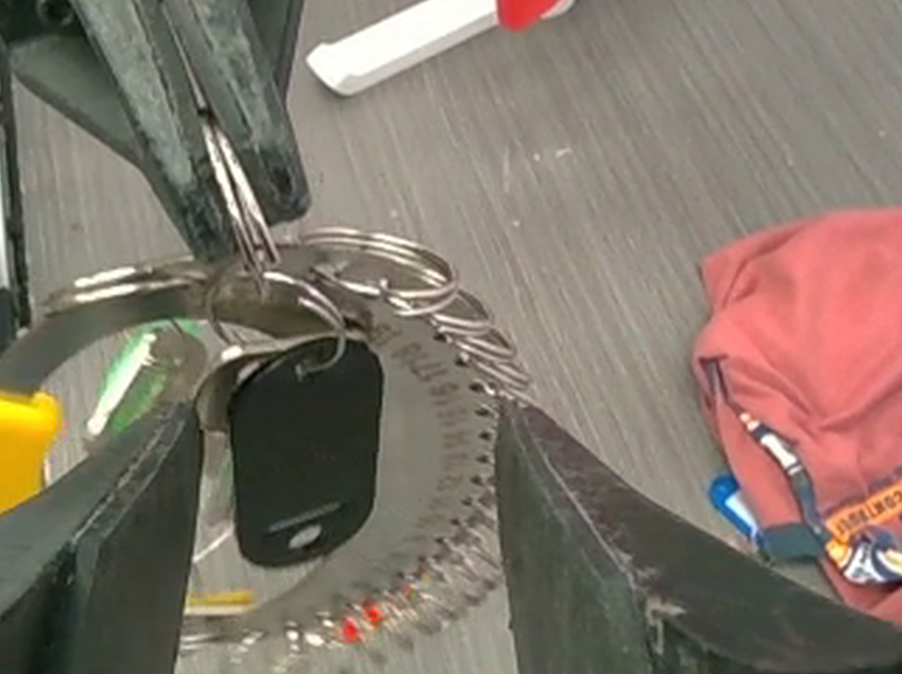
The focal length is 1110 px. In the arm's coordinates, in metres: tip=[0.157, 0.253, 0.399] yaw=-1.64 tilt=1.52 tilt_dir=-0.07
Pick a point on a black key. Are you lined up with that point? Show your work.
Black key: at (304, 422)
Going straight down, the gripper lands at: (345, 428)
Offset right in the picture ≈ -0.006 m
Offset up in the picture ≈ 0.000 m
Picture right, in the arm's axes = (cos(yaw), sin(yaw)) = (cos(-1.64), sin(-1.64)) = (-0.069, -0.998)
Picture up, in the arm's axes = (-sin(yaw), cos(yaw)) = (0.998, -0.069)
Move = offset right · picture right + offset up · picture up = -0.006 · (-0.069, -0.998) + 0.000 · (0.998, -0.069) = (0.000, 0.006) m
Target = tip + move = (0.157, 0.253) + (0.000, 0.006) = (0.157, 0.259) m
Length of the move = √(0.000² + 0.006²) = 0.006 m
Lined up (within 0.02 m)? 0.006 < 0.02, so yes
